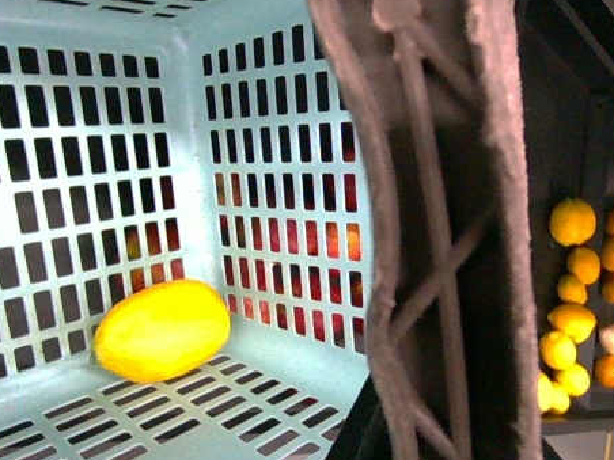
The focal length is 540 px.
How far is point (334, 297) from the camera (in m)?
0.30
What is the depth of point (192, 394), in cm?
30.3
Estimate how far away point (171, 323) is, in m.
0.32
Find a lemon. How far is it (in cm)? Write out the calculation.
Location: (162, 330)
Endpoints: (99, 364), (224, 301)
Size in pixels = √((224 - 99)² + (364 - 301)²) = 140 px
Actual size ≈ 7.9 cm
Distance = focal length × actual size / size in pixels = 540 × 7.9 / 140 = 30.5 cm
